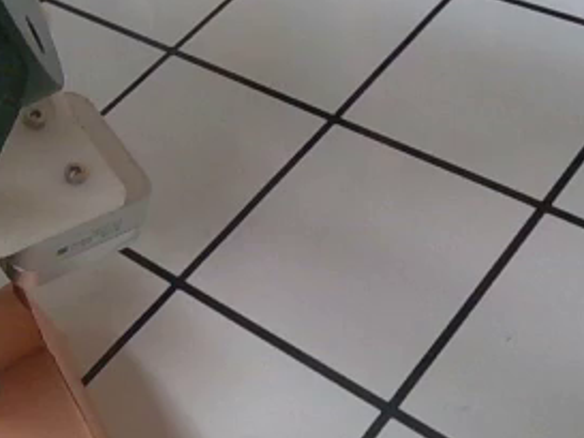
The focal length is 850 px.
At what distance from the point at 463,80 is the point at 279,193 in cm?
9.5

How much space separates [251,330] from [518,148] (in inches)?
5.06

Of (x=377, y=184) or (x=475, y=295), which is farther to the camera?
(x=377, y=184)

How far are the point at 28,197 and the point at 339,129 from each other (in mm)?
202

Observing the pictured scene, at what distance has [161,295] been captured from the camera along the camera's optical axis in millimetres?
324

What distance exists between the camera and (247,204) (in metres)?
0.34

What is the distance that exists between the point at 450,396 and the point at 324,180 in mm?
110

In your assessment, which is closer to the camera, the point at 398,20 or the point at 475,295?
the point at 475,295

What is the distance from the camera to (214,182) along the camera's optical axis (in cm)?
35.7

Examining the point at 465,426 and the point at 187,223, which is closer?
the point at 465,426

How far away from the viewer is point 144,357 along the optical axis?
307 mm

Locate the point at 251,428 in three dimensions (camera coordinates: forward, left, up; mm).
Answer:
(280, 14, -71)

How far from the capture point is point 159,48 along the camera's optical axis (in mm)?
423

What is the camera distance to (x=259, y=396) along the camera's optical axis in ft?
0.94

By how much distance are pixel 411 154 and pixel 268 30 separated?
0.11m

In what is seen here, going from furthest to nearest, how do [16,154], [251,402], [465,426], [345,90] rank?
[345,90]
[251,402]
[465,426]
[16,154]

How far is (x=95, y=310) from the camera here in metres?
0.33

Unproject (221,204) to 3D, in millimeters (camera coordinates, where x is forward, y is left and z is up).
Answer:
(348, 29, 6)

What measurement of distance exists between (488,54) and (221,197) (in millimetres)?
133

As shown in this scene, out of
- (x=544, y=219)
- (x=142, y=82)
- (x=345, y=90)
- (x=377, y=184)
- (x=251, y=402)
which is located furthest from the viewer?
(x=142, y=82)

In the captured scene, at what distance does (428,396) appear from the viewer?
0.27m

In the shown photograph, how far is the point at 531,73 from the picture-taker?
0.36 meters

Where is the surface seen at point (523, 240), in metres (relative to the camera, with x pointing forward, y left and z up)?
(0.308, -0.085, -0.008)
